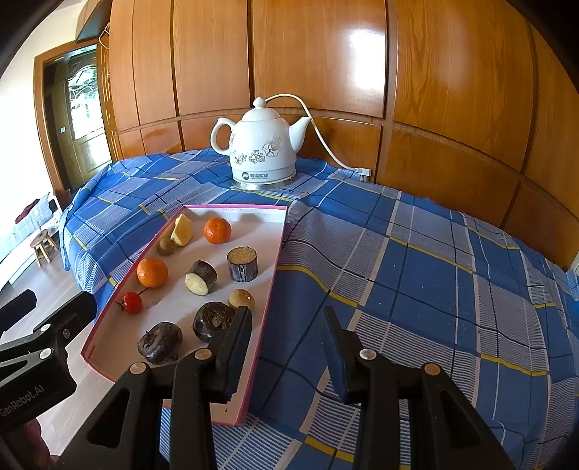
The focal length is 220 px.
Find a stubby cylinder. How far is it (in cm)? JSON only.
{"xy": [242, 268], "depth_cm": 24.5}
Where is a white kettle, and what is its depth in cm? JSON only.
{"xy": [262, 148], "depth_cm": 40.1}
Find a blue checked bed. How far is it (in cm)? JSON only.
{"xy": [416, 275], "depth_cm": 27.1}
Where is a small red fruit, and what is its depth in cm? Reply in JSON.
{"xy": [131, 302], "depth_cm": 21.0}
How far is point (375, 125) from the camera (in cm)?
43.2
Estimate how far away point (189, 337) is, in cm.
20.1
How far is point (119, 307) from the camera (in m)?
0.210
